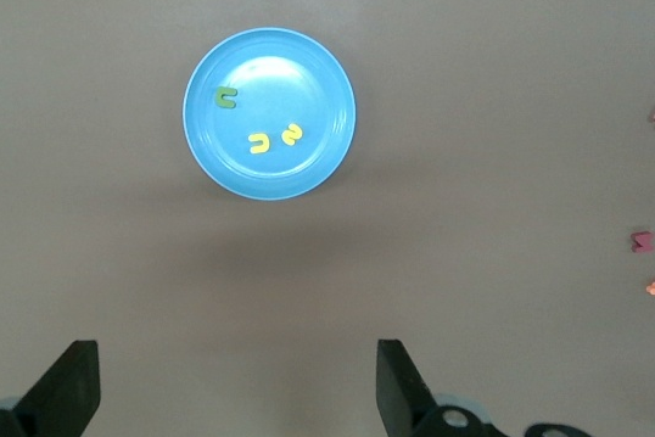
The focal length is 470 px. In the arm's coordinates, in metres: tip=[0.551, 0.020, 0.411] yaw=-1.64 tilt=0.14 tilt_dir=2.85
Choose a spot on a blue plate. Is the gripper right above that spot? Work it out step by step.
Blue plate: pixel (269, 99)
Spot straight below the gripper: (270, 147)
Gap right in the image ≈ 0.000 m
Gap up in the image ≈ 0.056 m
Image right, in the arm's axes = (cos(yaw), sin(yaw)) = (cos(-1.64), sin(-1.64)) = (-0.069, -0.998)
Image up, in the arm's axes = (-sin(yaw), cos(yaw)) = (0.998, -0.069)
Move = gap right × image right + gap up × image up = 0.000 × (-0.069, -0.998) + 0.056 × (0.998, -0.069) = (0.056, -0.004) m
Target = tip + move = (0.551, 0.020) + (0.056, -0.004) = (0.607, 0.016) m
Length of the move = √(0.056² + (-0.004)²) = 0.056 m
Lined up (within 0.02 m)? 0.056 ≥ 0.02, so no
